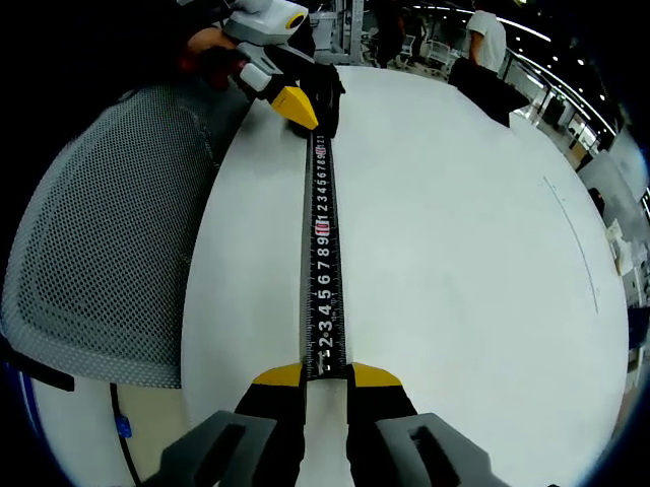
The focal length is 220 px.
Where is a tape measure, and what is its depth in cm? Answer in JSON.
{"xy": [326, 360], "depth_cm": 10.8}
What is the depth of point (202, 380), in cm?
11.5
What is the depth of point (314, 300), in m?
0.12
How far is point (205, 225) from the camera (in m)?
0.17
